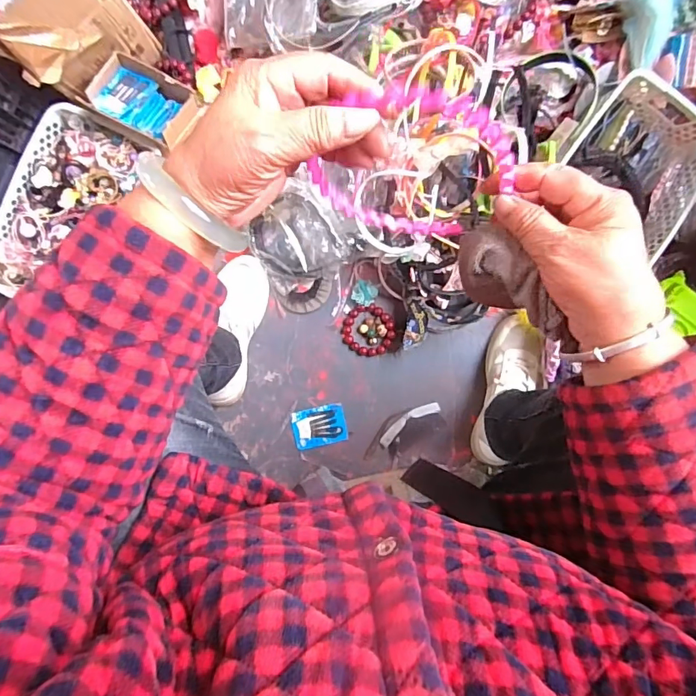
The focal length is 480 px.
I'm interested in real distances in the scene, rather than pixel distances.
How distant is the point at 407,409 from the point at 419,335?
137mm

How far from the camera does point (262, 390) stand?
2.651 feet

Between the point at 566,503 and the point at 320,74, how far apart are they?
33.5 centimetres

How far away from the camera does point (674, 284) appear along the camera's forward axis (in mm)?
674

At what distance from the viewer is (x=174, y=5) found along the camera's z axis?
0.745m

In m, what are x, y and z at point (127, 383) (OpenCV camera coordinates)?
(-0.125, 0.020, 0.269)

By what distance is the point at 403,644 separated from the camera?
19.2 cm

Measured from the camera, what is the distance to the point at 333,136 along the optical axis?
9.57 inches

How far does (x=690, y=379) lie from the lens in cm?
25.0

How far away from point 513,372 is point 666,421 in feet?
1.588

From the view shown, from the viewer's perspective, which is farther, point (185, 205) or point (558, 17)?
point (558, 17)

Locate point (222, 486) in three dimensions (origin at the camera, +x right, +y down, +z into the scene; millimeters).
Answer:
(-95, 105, 361)

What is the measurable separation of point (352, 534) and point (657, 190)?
2.501 ft

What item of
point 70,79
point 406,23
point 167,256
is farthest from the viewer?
point 406,23

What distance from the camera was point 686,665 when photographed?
0.658ft

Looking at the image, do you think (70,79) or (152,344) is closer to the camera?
(152,344)

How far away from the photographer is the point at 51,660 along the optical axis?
7.52 inches

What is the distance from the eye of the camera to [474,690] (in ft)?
0.629

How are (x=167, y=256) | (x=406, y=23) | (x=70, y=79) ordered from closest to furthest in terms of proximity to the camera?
(x=167, y=256) → (x=70, y=79) → (x=406, y=23)

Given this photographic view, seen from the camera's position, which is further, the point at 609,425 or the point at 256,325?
the point at 256,325

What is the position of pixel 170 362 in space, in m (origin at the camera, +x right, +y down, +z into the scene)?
(-0.106, 0.009, 0.284)

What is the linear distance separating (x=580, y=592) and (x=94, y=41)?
81.9 centimetres

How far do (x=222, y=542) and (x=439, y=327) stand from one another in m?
0.566
